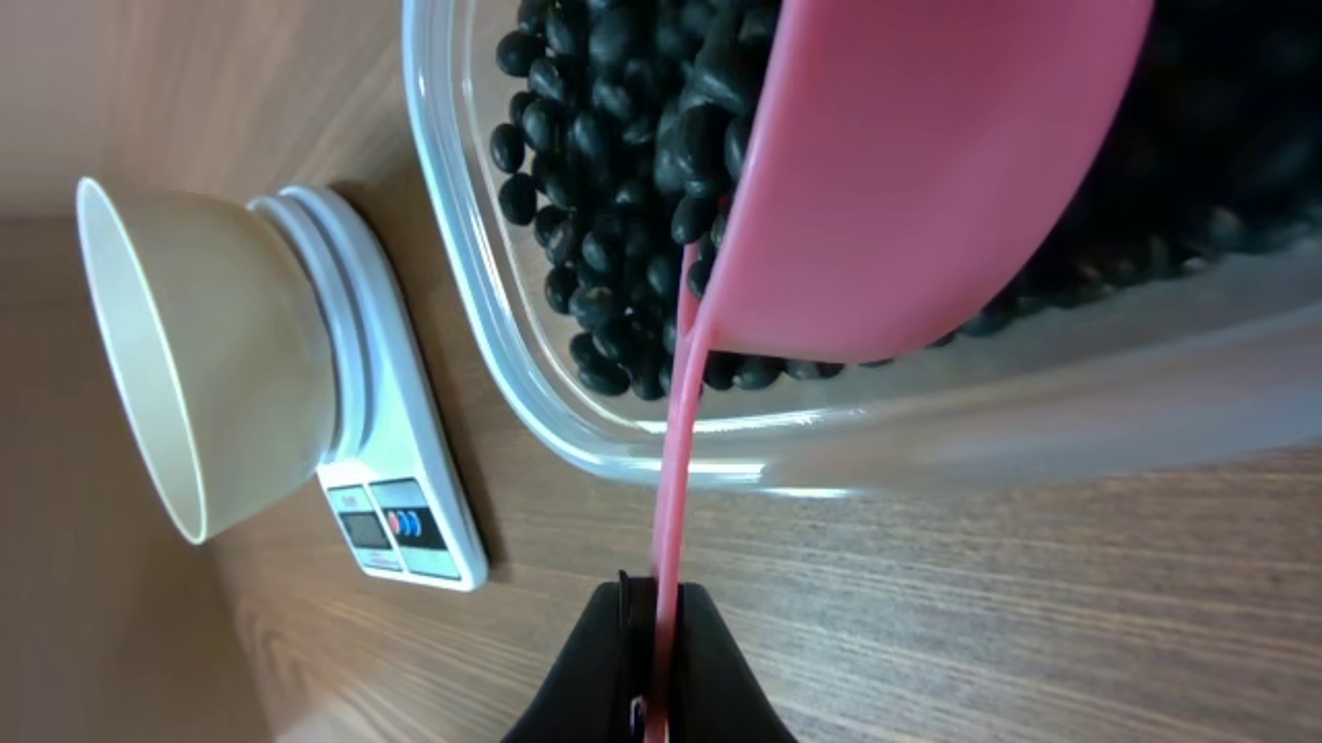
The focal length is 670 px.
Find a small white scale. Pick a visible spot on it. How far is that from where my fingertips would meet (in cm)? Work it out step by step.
Where the fingertips would meet: pixel (652, 616), depth: about 9.5 cm
Small white scale: pixel (387, 475), depth: about 33.7 cm
Forward = object depth - fingertip depth = 33.7 - 9.5 = 24.2 cm
Right of the fingertips: about -13.4 cm
Down from the fingertips: about 1.8 cm
Straight-line distance = sqrt(forward^2 + right^2 + down^2) = sqrt(24.2^2 + (-13.4)^2 + 1.8^2) = 27.7 cm
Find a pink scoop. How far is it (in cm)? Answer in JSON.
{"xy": [938, 104], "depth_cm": 7.0}
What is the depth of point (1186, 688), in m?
0.132
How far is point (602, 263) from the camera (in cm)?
13.1
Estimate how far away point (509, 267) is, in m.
0.144
